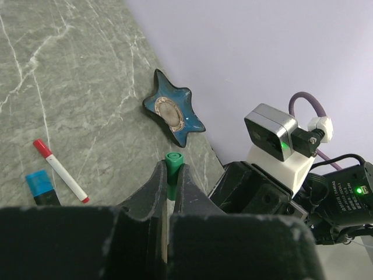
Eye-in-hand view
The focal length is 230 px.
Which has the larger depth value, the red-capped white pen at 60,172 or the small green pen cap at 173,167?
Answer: red-capped white pen
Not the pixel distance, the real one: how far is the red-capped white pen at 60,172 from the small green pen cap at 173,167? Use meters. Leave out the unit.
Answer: 0.290
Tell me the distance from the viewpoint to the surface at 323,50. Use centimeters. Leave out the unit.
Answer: 54.6
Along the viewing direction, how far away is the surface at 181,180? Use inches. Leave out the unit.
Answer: 4.3
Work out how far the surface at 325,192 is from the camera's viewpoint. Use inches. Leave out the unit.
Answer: 9.1
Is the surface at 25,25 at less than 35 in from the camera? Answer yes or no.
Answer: Yes
